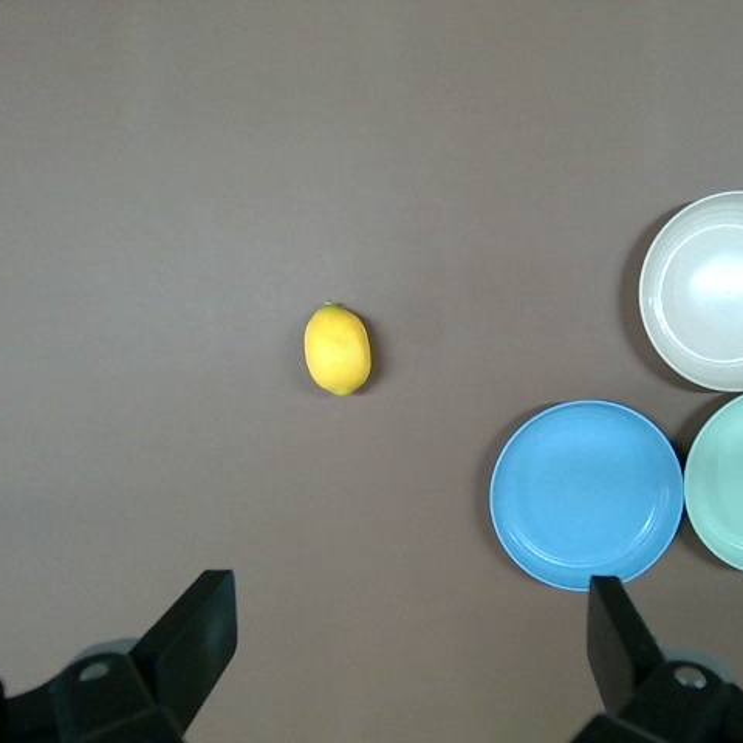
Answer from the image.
Which object is smaller, the blue plate at pixel [588, 479] or the lemon at pixel [338, 344], in terms of real physical size? the lemon
What horizontal direction, left or right, takes the blue plate at pixel [588, 479] to the lemon at pixel [338, 344] in this picture? left
On screen, relative to the blue plate at pixel [588, 479], is the lemon at pixel [338, 344] up or down? up
